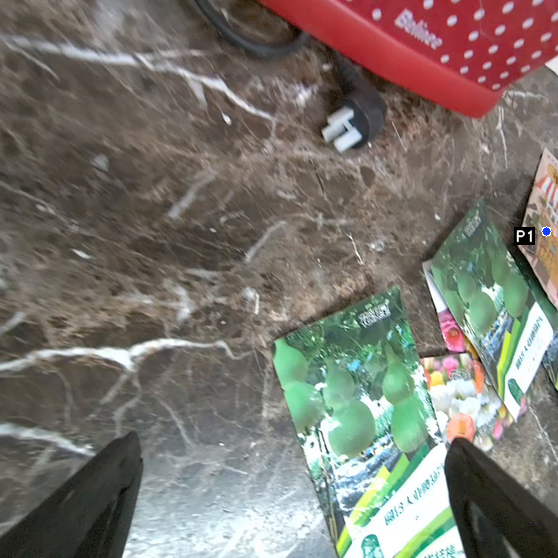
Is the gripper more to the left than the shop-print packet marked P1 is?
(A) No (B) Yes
(B) Yes
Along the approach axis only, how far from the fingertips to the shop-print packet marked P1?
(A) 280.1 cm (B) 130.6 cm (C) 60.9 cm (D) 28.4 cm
(D) 28.4 cm
